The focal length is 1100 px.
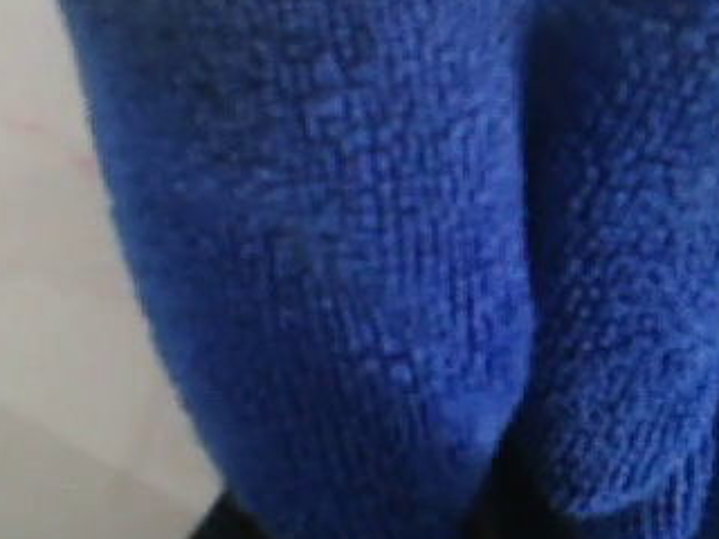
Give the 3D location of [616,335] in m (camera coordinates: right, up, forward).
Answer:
(0.024, -0.006, 0.105)

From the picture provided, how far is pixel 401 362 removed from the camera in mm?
91

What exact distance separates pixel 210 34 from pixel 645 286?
47 mm

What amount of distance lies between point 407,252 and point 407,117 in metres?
0.01

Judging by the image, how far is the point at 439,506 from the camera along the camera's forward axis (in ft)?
0.30

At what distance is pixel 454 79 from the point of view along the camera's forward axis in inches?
3.44

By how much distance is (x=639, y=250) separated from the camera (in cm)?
10.2

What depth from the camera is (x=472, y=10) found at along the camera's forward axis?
8.7 cm

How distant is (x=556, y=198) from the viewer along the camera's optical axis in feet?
0.33

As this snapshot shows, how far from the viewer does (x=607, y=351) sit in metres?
0.10

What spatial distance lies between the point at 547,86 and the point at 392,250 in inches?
0.85

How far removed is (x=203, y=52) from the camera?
85 millimetres

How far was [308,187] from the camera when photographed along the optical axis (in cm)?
8.7

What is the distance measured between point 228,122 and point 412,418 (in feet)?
0.09

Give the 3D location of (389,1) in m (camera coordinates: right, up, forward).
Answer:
(0.002, 0.020, 0.083)

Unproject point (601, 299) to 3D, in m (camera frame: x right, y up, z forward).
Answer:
(0.022, -0.003, 0.103)

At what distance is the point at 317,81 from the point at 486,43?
0.01 m
